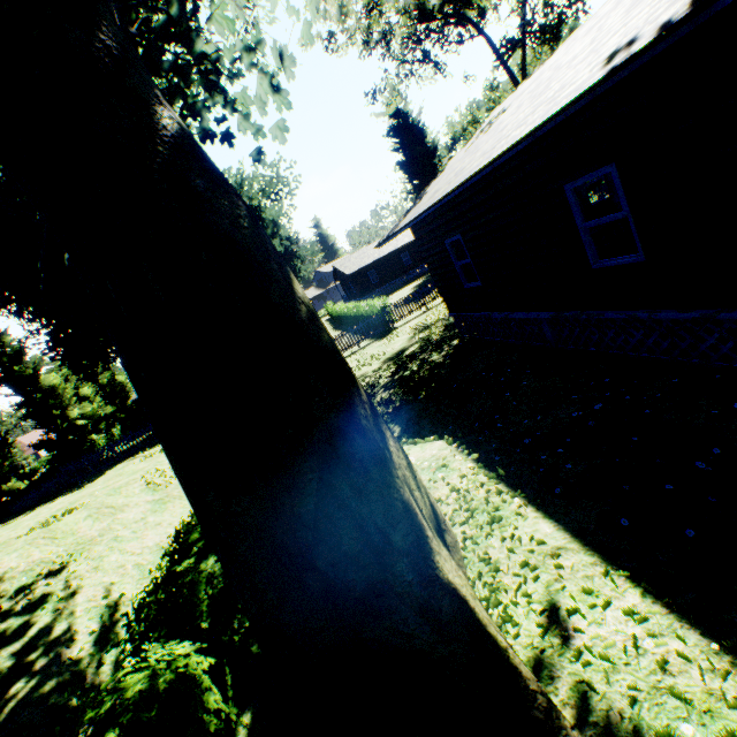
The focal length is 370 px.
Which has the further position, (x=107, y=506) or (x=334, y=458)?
(x=107, y=506)

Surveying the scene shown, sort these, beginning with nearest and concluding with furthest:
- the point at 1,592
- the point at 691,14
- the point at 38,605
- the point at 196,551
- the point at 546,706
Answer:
1. the point at 546,706
2. the point at 691,14
3. the point at 196,551
4. the point at 38,605
5. the point at 1,592

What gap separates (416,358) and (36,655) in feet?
40.7

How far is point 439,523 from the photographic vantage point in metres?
3.79

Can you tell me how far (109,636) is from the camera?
6.68 m

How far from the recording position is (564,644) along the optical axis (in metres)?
3.06

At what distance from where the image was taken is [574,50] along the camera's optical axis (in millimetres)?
7387

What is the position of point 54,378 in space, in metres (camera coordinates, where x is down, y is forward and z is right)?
(1.02, 38.41, -32.71)

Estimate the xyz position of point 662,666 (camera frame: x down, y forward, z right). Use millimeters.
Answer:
(2124, 2629, 2099)

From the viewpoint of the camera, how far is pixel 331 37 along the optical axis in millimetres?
21953

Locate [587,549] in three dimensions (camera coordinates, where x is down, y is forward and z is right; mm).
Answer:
(1814, 3686, 2194)

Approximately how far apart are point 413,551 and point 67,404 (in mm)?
49712

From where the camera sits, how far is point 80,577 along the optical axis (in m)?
7.98

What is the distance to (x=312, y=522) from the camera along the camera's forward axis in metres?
2.72

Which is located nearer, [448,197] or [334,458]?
[334,458]

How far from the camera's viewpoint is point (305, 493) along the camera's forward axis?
2.67m

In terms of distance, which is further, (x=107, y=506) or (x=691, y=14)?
(x=107, y=506)

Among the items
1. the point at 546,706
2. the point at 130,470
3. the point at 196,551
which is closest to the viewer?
the point at 546,706

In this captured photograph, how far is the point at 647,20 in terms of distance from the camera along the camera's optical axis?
3.99 m

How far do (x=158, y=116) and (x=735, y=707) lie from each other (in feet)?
17.6

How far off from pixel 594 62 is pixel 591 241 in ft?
9.18

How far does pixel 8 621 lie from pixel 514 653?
31.8 ft

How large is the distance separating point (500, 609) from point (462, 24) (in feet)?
106
